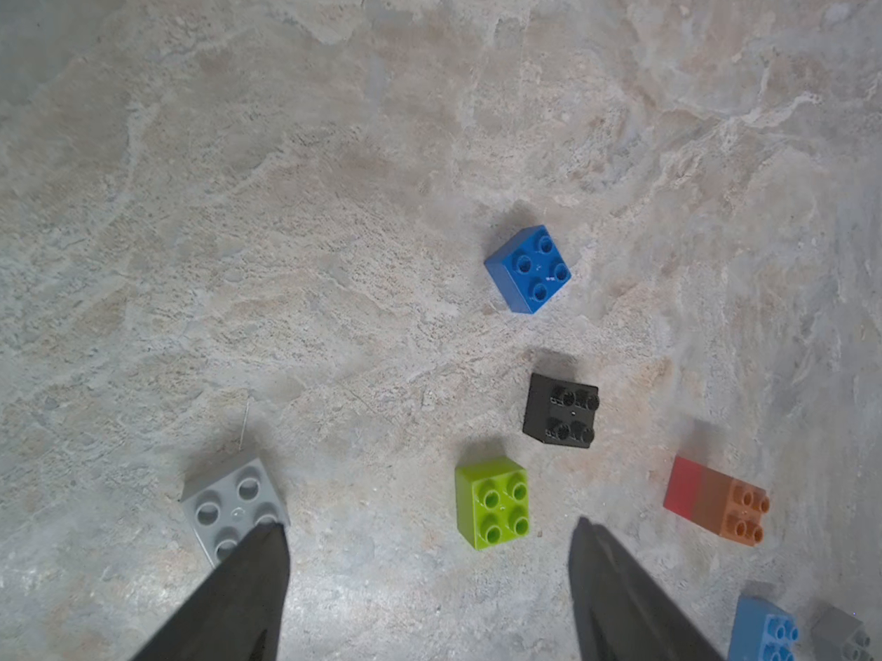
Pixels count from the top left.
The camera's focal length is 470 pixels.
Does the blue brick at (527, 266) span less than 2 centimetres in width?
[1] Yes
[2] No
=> 2
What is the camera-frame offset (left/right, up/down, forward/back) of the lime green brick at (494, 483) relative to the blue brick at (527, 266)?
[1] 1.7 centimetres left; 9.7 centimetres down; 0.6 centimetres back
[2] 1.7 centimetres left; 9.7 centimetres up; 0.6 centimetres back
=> 1
